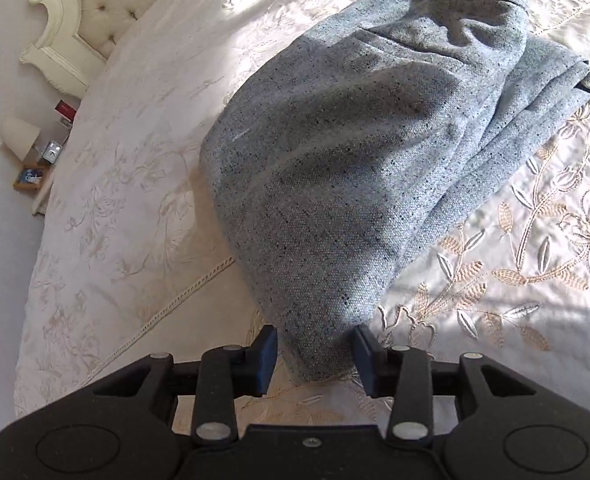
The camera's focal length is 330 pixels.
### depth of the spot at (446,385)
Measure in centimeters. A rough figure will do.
9 cm

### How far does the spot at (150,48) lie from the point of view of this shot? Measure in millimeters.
965 mm

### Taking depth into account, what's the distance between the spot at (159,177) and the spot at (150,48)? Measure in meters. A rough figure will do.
0.91 m

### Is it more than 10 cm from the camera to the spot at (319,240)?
Yep

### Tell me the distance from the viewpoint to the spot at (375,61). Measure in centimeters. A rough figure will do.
20 cm

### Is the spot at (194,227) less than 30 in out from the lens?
Yep

